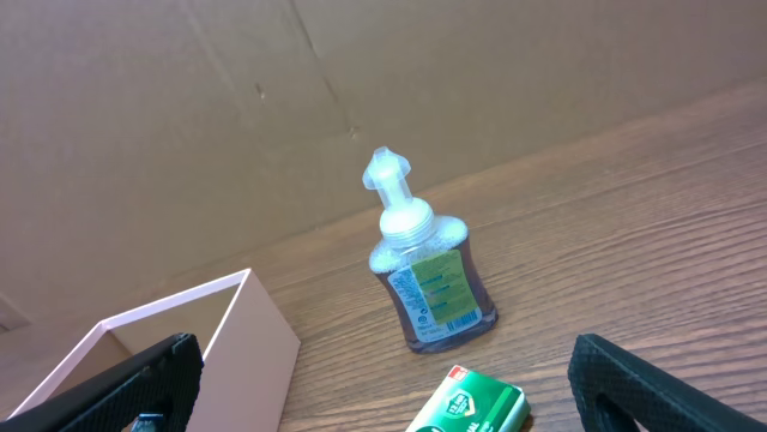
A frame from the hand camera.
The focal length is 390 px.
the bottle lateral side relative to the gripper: right
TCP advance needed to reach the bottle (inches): 7.0
